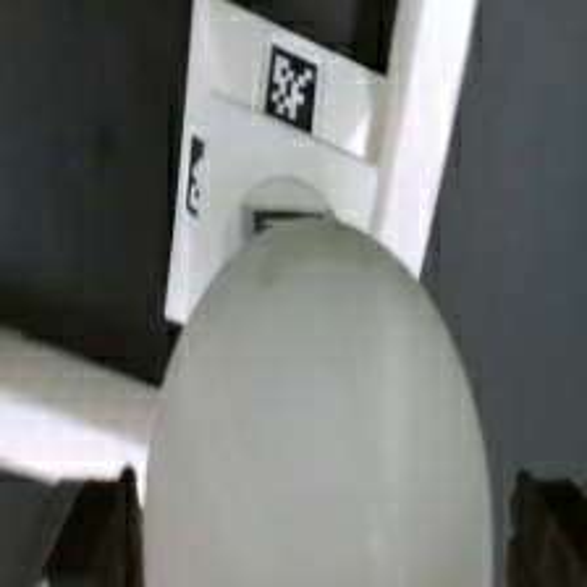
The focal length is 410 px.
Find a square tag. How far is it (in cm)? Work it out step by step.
Position in the image: (292, 85)
Opposite edges: (269, 86), (316, 91)
Apparent size = √((316 - 269)² + (91 - 86)²) = 47 px
Physical size ≈ 2.0 cm
Depth = focal length × physical size / apparent size = 410 × 2.0 / 47 = 17.4 cm
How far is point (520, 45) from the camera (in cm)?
19.1
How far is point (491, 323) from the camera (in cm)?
21.7
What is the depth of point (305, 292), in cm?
6.4
